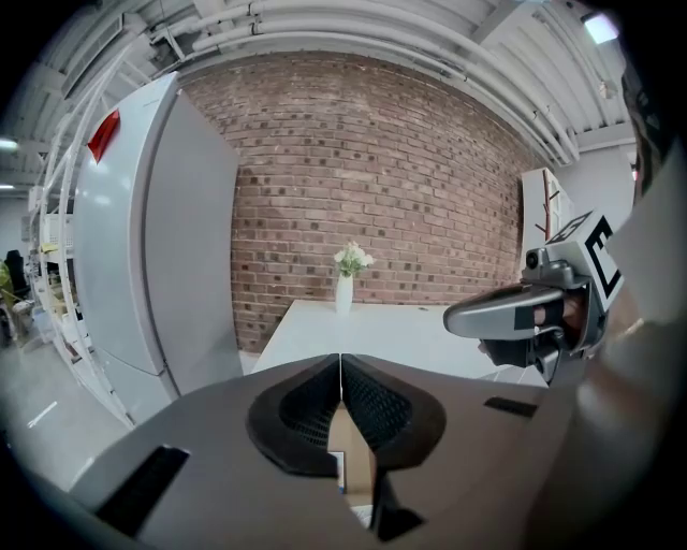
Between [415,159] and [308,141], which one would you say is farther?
[415,159]

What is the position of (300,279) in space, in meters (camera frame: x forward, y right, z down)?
(0.864, -0.232, 0.017)

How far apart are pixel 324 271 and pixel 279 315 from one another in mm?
368

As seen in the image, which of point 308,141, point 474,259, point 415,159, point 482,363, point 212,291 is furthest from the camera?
point 474,259

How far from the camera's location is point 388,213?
849mm

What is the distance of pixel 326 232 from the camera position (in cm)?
83.3

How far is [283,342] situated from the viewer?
48.0cm

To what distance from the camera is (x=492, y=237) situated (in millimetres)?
967

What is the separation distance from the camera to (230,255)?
2.609 feet

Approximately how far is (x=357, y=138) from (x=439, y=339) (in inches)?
42.78

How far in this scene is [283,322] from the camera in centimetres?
60.7

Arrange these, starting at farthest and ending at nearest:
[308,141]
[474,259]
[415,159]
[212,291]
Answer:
[474,259], [415,159], [308,141], [212,291]

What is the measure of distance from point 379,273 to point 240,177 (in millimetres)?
945

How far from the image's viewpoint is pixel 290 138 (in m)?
0.71

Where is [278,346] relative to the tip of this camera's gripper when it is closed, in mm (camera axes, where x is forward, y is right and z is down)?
(344, -203, 159)

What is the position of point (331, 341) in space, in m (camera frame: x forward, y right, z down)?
(0.519, -0.039, 0.215)

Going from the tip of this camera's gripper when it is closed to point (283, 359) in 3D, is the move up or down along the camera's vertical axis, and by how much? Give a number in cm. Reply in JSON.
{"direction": "down", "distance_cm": 17.2}

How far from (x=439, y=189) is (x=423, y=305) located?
29.16 inches

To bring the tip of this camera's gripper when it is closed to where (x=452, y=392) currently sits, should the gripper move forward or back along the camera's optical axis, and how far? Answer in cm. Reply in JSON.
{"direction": "back", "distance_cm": 6.2}

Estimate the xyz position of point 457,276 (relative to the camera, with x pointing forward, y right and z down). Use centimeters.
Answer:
(97.9, 79.0, -0.1)

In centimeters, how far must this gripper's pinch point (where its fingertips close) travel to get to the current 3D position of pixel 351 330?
51.7

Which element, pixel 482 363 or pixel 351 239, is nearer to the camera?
pixel 482 363

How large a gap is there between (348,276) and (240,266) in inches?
23.63

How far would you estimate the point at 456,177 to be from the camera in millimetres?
852

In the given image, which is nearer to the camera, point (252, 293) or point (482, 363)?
point (482, 363)

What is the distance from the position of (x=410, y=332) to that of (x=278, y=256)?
2.409 feet

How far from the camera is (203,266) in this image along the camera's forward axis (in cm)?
52.5
